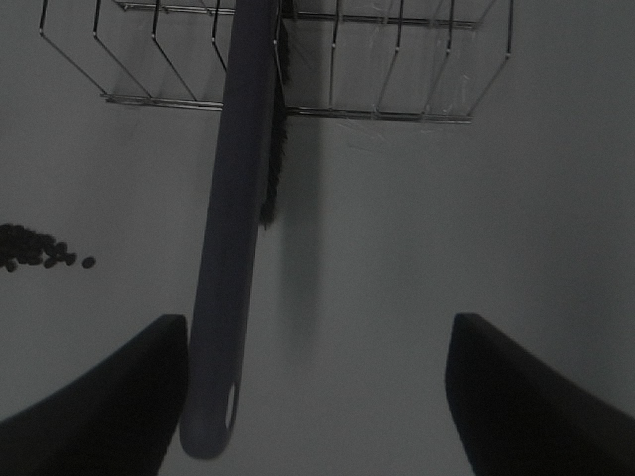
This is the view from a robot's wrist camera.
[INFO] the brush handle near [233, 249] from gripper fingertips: 157 mm
